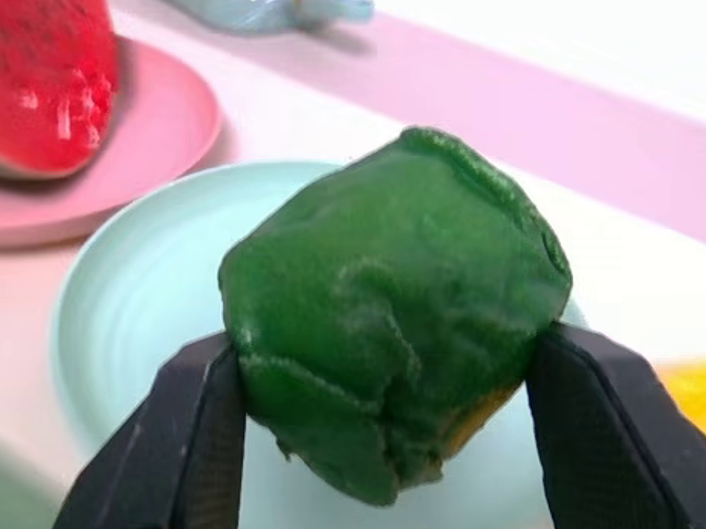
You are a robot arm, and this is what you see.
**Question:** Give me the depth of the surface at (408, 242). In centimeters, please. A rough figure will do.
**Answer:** About 9 centimeters

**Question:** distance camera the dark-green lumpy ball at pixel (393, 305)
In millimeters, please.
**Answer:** About 81 millimeters

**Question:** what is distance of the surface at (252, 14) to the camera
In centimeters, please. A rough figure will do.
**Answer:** About 49 centimeters

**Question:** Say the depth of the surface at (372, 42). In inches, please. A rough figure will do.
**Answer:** About 20 inches

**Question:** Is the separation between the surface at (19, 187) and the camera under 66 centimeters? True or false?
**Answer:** True

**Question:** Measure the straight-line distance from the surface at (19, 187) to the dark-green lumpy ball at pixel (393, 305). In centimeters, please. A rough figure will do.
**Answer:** About 26 centimeters

